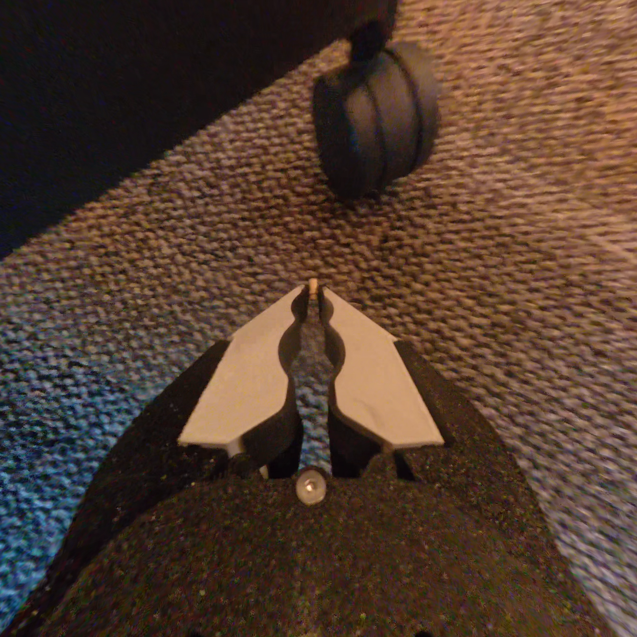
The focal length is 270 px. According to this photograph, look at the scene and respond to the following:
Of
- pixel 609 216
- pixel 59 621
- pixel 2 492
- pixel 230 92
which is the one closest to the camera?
pixel 59 621

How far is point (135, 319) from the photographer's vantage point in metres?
0.16

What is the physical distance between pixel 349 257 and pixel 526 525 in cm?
14.4

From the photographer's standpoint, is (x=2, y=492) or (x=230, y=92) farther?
(x=2, y=492)

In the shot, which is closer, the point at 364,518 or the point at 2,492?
the point at 364,518

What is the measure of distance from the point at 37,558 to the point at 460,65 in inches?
15.85

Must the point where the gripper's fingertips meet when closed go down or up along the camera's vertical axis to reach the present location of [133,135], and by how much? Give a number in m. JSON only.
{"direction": "up", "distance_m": 0.025}

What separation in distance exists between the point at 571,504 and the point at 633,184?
208 mm

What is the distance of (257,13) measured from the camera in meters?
0.06

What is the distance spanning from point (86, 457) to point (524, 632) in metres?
0.20

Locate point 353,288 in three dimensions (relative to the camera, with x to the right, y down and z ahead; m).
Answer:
(0.022, -0.019, 0.169)

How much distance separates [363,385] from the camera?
0.08 meters

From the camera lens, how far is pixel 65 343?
161 mm

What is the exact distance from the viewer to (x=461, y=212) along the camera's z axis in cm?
17.5

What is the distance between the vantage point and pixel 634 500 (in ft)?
0.52

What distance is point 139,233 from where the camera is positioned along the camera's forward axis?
17.0 cm

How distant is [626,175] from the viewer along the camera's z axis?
7.02 inches

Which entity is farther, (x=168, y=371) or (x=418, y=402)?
(x=168, y=371)

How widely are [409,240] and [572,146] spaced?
131mm

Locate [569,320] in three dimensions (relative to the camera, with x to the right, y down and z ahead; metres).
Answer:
(0.158, 0.001, 0.168)

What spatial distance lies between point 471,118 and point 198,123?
198mm

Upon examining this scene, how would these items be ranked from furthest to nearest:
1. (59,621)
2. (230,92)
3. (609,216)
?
1. (609,216)
2. (230,92)
3. (59,621)

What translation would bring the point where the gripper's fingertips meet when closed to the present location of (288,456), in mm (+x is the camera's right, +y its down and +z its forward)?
(-18, 95, 4)

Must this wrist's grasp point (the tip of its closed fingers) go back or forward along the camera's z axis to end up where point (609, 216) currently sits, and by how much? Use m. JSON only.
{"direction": "forward", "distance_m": 0.023}

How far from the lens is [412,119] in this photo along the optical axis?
0.412ft

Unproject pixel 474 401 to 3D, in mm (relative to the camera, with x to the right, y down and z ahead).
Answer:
(94, 50, 162)

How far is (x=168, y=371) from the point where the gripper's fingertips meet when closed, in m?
0.10
